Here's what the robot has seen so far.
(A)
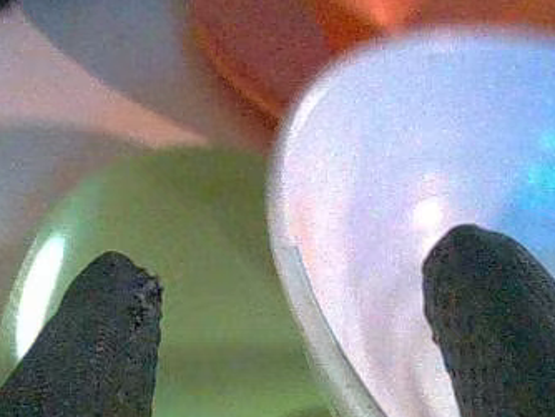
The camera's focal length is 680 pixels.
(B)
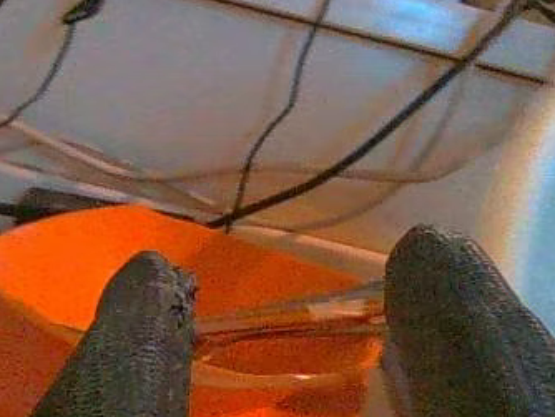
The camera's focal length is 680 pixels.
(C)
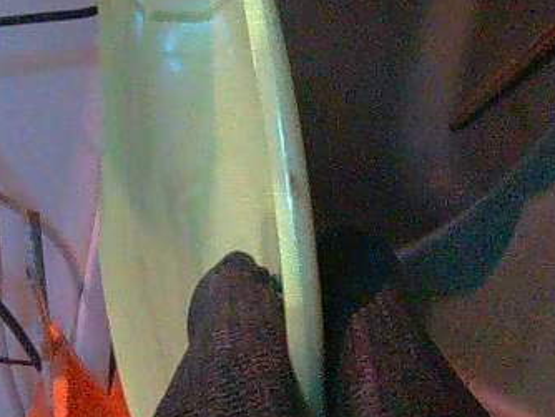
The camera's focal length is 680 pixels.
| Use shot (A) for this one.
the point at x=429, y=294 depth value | 10 centimetres |
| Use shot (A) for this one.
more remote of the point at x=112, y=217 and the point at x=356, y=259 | the point at x=112, y=217 |
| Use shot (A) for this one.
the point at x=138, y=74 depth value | 29 centimetres |
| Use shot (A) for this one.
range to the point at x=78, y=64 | 28 centimetres |
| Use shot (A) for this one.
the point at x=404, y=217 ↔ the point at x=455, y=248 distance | 7 centimetres |
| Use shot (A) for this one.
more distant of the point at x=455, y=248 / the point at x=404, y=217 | the point at x=404, y=217 |
